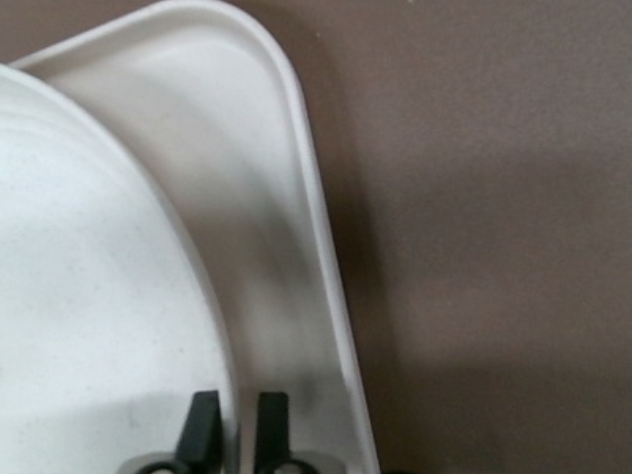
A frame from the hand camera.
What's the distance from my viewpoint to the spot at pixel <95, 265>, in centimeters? Around 17.5 cm.
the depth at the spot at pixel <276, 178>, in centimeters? Around 16.4 cm.
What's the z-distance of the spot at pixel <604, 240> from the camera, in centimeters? Around 13.7 cm.
